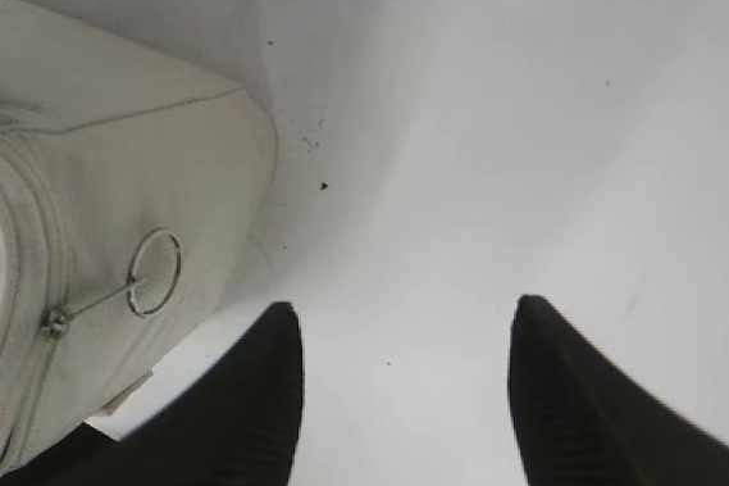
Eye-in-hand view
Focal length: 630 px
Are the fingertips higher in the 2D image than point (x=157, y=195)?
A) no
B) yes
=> A
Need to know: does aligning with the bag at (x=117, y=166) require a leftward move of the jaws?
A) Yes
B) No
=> A
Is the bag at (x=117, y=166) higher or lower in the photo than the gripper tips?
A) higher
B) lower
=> A
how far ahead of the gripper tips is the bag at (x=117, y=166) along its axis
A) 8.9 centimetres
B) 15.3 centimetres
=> A
